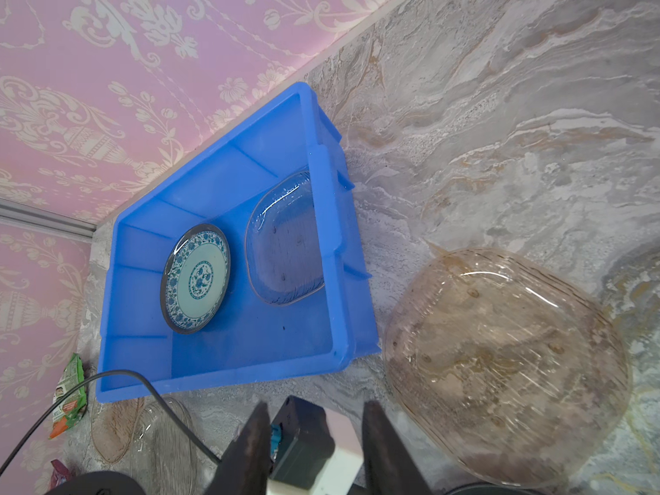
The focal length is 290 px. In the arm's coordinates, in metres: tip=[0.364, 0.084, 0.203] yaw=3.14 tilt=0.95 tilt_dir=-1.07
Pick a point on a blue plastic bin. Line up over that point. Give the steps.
Blue plastic bin: at (259, 342)
Going straight down, the gripper lands at: (311, 418)
Gap right in the image ≈ -0.200 m
Gap up in the image ≈ 0.033 m
Image right, in the arm's axes = (cos(yaw), sin(yaw)) = (cos(3.14), sin(3.14)) = (-1.000, 0.002)
Image up, in the arm's axes = (-sin(yaw), cos(yaw)) = (-0.002, -1.000)
Move = gap right × image right + gap up × image up = -0.200 × (-1.000, 0.002) + 0.033 × (-0.002, -1.000) = (0.200, -0.033) m
New position = tip + move = (0.364, 0.084) + (0.200, -0.033) = (0.564, 0.051) m
Length of the move = √(0.200² + (-0.033)²) = 0.203 m
Lined up to begin with (within 0.02 m)? 0.203 ≥ 0.02, so no
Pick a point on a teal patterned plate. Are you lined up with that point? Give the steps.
Teal patterned plate: at (196, 272)
Going straight down, the gripper lands at: (311, 418)
Gap right in the image ≈ -0.326 m
Gap up in the image ≈ 0.131 m
Image right, in the arm's axes = (cos(yaw), sin(yaw)) = (cos(3.14), sin(3.14)) = (-1.000, 0.002)
Image up, in the arm's axes = (-sin(yaw), cos(yaw)) = (-0.002, -1.000)
Move = gap right × image right + gap up × image up = -0.326 × (-1.000, 0.002) + 0.131 × (-0.002, -1.000) = (0.326, -0.132) m
New position = tip + move = (0.364, 0.084) + (0.326, -0.132) = (0.690, -0.048) m
Length of the move = √(0.326² + (-0.132)²) = 0.352 m
Lined up (within 0.02 m)? 0.352 ≥ 0.02, so no
